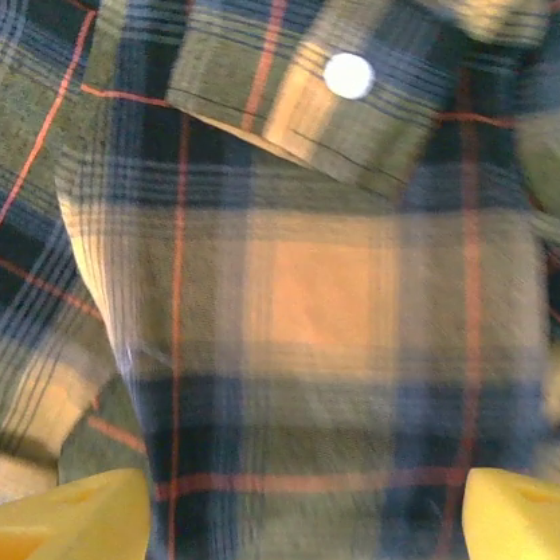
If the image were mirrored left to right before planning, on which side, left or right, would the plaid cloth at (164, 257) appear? right
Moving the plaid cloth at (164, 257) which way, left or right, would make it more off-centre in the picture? left
